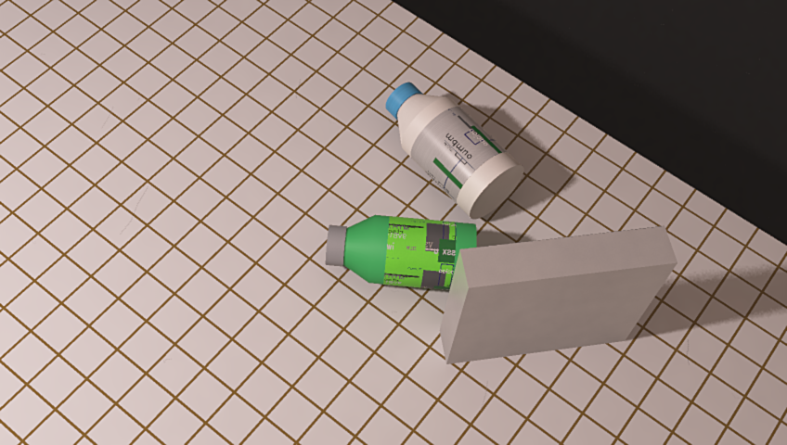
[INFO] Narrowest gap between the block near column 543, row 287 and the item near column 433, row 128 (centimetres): 8.1
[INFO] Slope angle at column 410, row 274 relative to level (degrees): 69
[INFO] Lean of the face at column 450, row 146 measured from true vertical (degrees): 61
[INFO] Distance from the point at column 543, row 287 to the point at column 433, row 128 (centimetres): 18.4
